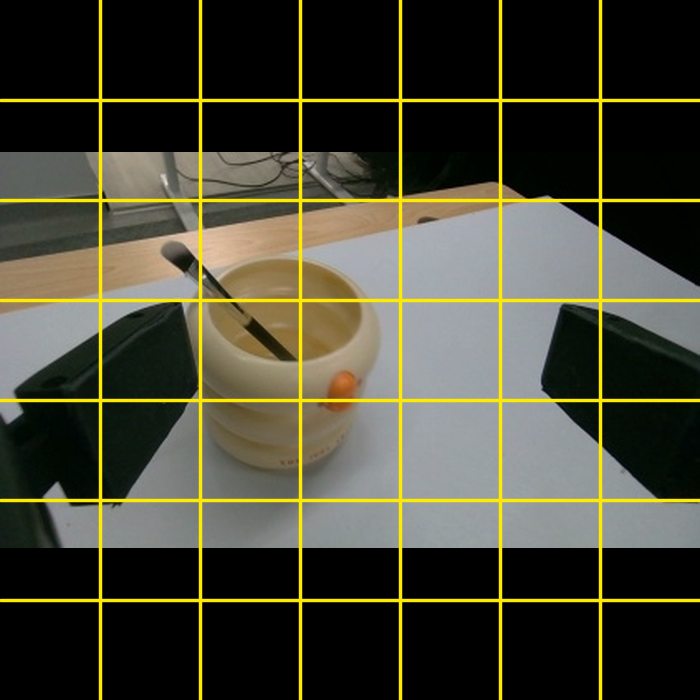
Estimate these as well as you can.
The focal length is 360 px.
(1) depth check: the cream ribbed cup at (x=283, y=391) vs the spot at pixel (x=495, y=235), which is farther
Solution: Comparing how far the cream ribbed cup at (x=283, y=391) and the spot at pixel (x=495, y=235) are from the camera, the farther is the spot at pixel (x=495, y=235).
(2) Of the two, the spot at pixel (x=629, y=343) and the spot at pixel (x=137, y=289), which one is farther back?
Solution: For the spot at pixel (x=629, y=343) versus the spot at pixel (x=137, y=289), the deeper object is the spot at pixel (x=137, y=289).
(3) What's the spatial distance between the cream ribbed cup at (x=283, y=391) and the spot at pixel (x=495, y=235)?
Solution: Between the cream ribbed cup at (x=283, y=391) and the spot at pixel (x=495, y=235), the distance is 43.7 centimetres.
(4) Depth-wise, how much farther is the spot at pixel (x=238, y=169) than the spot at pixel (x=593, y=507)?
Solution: The depth gap between the spot at pixel (x=593, y=507) and the farther spot at pixel (x=238, y=169) is 160.5 centimetres.
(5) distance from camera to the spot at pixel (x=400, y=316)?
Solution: Along the camera's viewing axis, the spot at pixel (x=400, y=316) is 34.0 centimetres out.
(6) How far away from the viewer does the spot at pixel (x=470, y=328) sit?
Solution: The range from the camera to the spot at pixel (x=470, y=328) is 34.8 centimetres.
